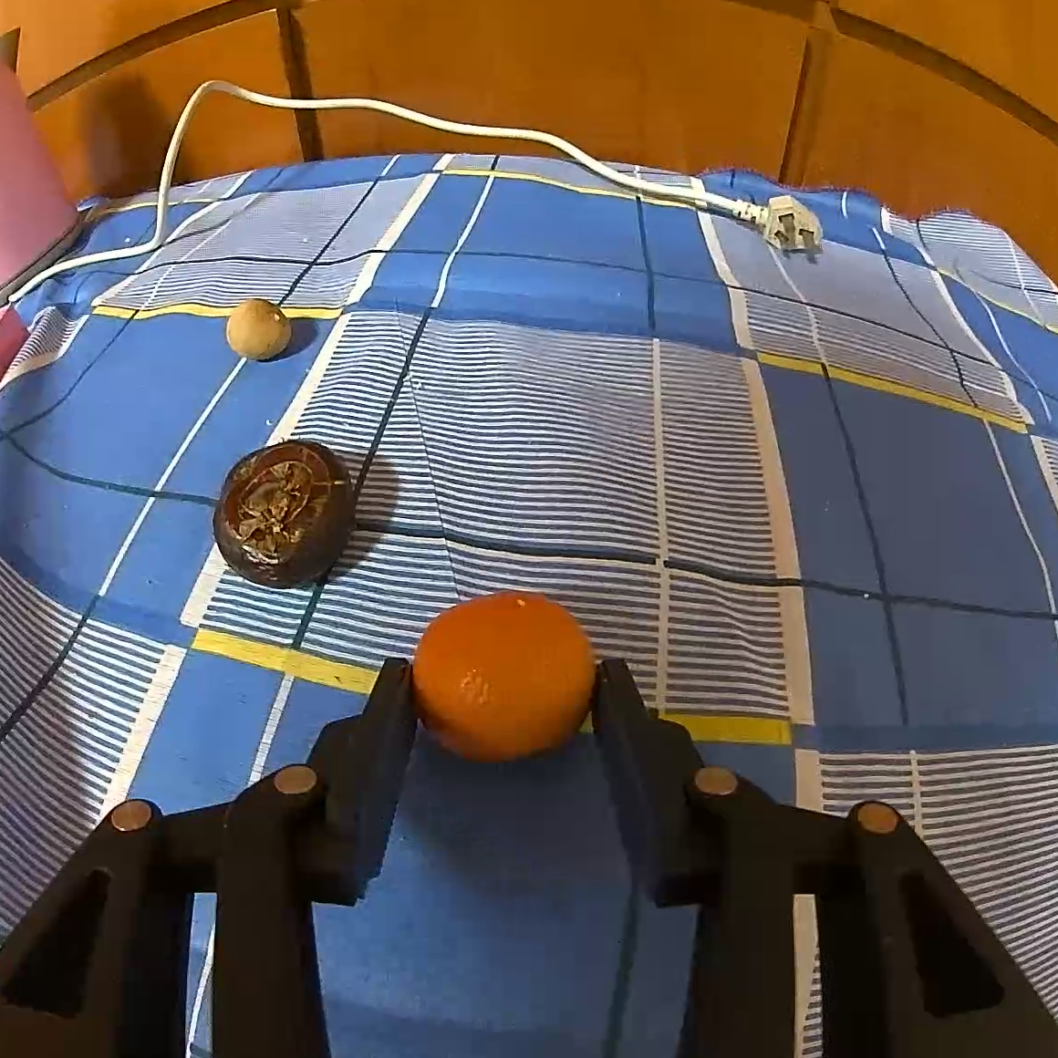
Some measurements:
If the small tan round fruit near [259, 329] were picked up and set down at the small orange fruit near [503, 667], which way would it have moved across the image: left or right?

right

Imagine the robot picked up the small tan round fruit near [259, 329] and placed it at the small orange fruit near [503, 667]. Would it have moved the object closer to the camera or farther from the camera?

closer

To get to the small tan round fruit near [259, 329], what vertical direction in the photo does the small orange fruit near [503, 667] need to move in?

up

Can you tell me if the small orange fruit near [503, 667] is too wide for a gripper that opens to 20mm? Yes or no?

yes

